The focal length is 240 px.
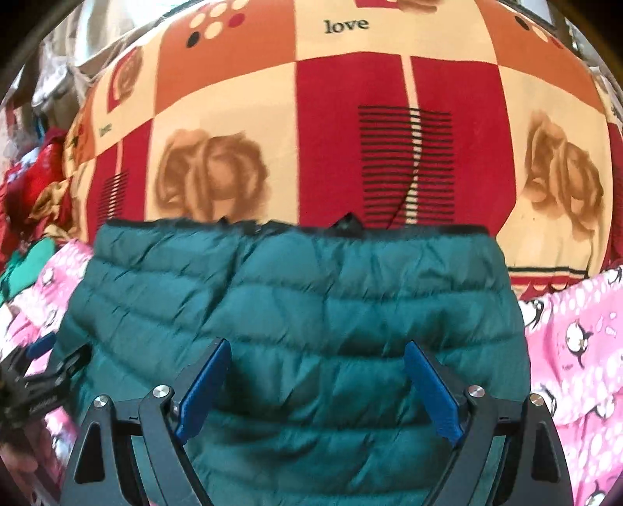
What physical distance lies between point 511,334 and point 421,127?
22.0 cm

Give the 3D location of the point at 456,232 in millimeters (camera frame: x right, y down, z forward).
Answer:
(112, -34, 163)

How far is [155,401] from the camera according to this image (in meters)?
0.061

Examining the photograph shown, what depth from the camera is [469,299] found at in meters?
0.143

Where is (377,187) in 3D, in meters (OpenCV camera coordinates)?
(0.067, -0.093, 0.235)

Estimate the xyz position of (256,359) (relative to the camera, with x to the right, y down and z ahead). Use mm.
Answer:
(-32, 46, 126)

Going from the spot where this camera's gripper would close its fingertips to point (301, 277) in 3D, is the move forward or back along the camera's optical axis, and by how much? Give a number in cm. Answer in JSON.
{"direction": "forward", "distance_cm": 3.2}

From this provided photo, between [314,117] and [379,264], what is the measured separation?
182 millimetres

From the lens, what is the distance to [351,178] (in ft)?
0.781

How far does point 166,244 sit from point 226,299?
9.4 centimetres

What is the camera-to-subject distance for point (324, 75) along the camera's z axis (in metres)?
0.204

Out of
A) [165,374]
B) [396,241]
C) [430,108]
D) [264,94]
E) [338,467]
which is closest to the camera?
[338,467]

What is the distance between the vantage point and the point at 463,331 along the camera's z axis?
0.439 feet

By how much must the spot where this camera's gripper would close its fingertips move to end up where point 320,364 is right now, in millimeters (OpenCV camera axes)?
(3, 14, 2)

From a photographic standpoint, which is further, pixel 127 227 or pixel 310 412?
pixel 127 227

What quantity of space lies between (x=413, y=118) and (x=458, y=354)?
0.768 feet

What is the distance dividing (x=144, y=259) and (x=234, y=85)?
241 mm

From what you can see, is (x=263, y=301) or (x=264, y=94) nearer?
(x=263, y=301)

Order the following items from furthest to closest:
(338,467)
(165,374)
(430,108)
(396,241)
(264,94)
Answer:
(264,94) → (430,108) → (396,241) → (165,374) → (338,467)

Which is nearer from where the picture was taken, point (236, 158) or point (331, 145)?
point (331, 145)

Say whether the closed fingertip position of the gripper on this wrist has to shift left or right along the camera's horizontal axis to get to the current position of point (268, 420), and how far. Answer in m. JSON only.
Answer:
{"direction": "left", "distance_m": 0.025}

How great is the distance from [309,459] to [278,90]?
341 mm

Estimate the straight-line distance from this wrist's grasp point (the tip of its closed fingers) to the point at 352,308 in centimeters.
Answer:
3.9

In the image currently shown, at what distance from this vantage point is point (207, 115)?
0.247 m

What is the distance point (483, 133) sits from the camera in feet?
0.609

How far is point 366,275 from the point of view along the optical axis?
166 millimetres

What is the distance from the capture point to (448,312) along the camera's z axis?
142mm
